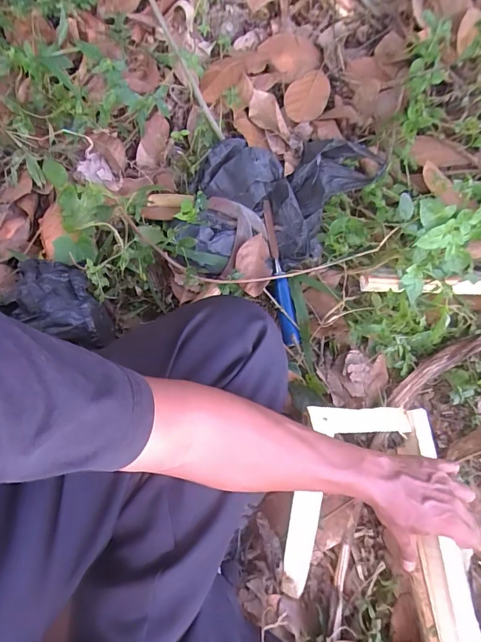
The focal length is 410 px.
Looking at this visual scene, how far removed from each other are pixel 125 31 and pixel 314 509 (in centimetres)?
72.4

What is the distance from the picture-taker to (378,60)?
70.6 centimetres

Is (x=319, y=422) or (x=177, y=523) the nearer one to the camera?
(x=177, y=523)

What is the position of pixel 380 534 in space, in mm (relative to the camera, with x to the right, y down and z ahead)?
(174, 265, 516)

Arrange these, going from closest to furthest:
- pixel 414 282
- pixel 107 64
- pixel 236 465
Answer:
1. pixel 236 465
2. pixel 414 282
3. pixel 107 64

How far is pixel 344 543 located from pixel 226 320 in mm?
318

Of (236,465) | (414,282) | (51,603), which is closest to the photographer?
(236,465)

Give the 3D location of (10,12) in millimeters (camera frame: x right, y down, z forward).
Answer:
(-323, -433, 582)

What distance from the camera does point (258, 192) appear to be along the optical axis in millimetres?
600

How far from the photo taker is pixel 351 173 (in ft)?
2.060

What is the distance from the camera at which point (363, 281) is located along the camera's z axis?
604mm

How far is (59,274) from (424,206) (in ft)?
1.339

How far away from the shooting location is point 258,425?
13.66 inches

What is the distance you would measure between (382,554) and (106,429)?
16.51 inches

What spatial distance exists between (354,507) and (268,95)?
0.635 meters

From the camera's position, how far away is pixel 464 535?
17.58 inches

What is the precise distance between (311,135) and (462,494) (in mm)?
548

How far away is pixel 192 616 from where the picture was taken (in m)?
0.387

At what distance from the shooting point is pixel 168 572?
0.373 metres

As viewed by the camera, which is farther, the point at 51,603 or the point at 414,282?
the point at 414,282

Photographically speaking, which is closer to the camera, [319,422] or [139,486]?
[139,486]

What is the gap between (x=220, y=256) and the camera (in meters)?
0.601

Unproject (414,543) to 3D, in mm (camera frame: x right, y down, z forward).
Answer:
(190, 243, 453)
